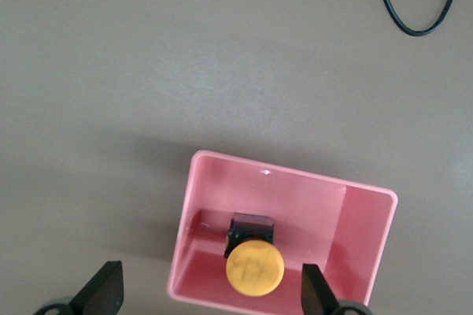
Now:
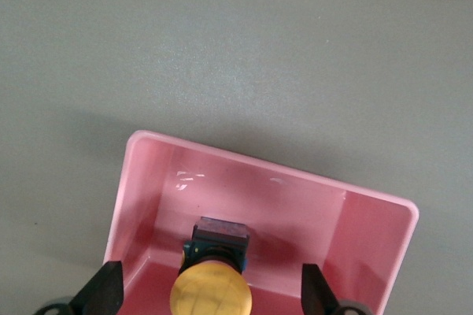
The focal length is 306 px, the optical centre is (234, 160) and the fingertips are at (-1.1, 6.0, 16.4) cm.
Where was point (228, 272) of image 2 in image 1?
[266, 246]
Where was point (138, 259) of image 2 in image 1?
[189, 248]
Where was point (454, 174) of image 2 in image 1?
[429, 169]
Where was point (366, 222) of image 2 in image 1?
[361, 209]
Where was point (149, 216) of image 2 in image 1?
[197, 215]
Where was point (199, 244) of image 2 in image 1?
[239, 231]
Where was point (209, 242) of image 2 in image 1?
[246, 230]
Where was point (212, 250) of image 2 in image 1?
[249, 235]
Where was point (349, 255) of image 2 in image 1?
[349, 236]
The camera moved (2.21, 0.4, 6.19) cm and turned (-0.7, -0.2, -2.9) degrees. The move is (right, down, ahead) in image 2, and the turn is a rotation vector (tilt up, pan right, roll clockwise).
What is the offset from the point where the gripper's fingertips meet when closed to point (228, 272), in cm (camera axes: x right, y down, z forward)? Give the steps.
Same point in image 1: (266, 246)
Lens distortion: small
Corrected for the turn = (266, 246) rotated by (0.7, 0.2, 2.9) degrees = (263, 244)
Parallax in x = 263 − 228 = 35 px
Pixels from centre = 263 − 234 = 29 px
Depth = (focal length × move right − pixels from centre × move ahead) / parallax = (306 × 2.21 − 29 × 6.19) / 35 = (676.26 − 179.51) / 35 = 496.75 / 35 = 14.2 cm
Right of the camera = (x − centre x) × depth / focal length = (228 − 234) × 14.2 / 306 = -0.3 cm
Down from the camera = (y − centre y) × depth / focal length = (272 − 160) × 14.2 / 306 = 5.2 cm
From the fingertips = (right, down, depth) − fingertips = (-0.3, 5.2, 14.2) − (-1.1, 6.0, 16.4) = (0.8, -0.8, -2.2) cm
Between the fingers? yes
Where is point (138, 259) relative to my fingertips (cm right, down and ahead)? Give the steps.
Same point in image 1: (189, 248)
Lens distortion: small
Corrected for the turn = (189, 248) rotated by (0.7, 0.2, 2.9) degrees = (186, 242)
Parallax in x = 186 − 138 = 48 px
Pixels from centre = 186 − 234 = -48 px
Depth = (focal length × move right − pixels from centre × move ahead) / parallax = (306 × 2.21 − (-48) × 6.19) / 48 = (676.26 − (-297.12)) / 48 = 973.38 / 48 = 20.3 cm
Right of the camera = (x − centre x) × depth / focal length = (138 − 234) × 20.3 / 306 = -6.4 cm
Down from the camera = (y − centre y) × depth / focal length = (259 − 160) × 20.3 / 306 = 6.6 cm
From the fingertips = (right, down, depth) − fingertips = (-6.4, 6.6, 20.3) − (-1.1, 6.0, 16.4) = (-5.3, 0.6, 3.9) cm
Between the fingers? no
